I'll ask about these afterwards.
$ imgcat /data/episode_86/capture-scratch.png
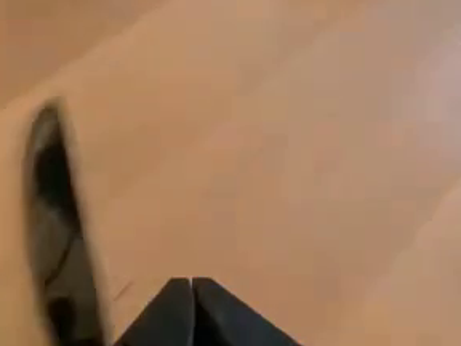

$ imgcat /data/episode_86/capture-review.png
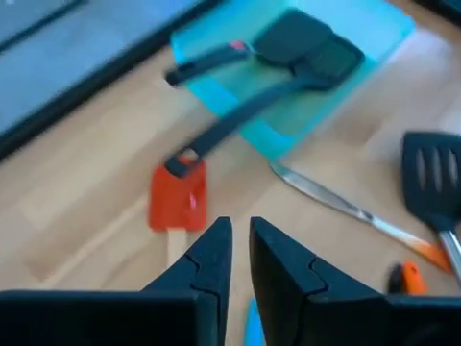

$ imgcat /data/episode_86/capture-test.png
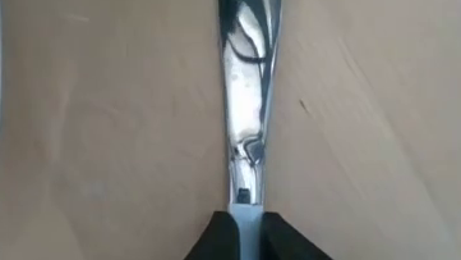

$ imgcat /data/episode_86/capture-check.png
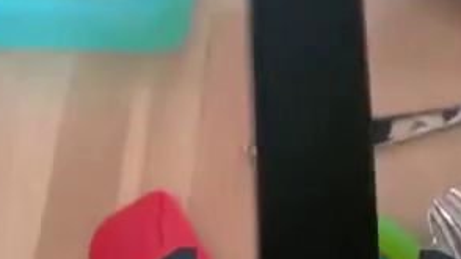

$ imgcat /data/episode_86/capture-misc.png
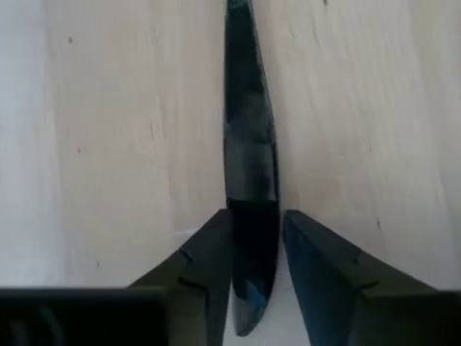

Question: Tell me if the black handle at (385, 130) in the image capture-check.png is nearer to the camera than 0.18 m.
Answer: No.

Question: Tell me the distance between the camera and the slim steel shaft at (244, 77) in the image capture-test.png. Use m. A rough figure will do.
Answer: Roughly 0.10 m from the viewpoint.

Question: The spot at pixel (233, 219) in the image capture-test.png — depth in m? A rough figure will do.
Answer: Depth: 0.09 m.

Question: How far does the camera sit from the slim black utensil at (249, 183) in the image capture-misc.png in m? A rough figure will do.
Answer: Around 0.09 m.

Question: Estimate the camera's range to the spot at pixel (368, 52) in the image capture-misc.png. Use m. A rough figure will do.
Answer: It's roughly 0.08 m from the lens.

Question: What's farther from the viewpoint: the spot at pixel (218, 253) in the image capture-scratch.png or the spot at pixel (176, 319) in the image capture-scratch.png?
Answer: I think the spot at pixel (218, 253) in the image capture-scratch.png.

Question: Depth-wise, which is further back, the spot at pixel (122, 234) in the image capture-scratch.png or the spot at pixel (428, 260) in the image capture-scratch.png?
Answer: The spot at pixel (428, 260) in the image capture-scratch.png, it's more distant.

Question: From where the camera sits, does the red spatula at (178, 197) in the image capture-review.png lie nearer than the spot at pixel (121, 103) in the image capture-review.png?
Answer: Yes.

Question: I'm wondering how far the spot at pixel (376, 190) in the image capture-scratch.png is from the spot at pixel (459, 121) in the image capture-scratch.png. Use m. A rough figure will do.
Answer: That's roughly 0.07 m.

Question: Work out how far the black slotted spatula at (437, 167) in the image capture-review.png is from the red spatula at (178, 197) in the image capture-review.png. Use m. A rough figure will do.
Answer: I'd say 0.29 m.

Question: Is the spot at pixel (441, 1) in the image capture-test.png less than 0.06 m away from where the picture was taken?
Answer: No.

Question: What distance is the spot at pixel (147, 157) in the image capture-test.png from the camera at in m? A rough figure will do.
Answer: It's 0.09 m away.

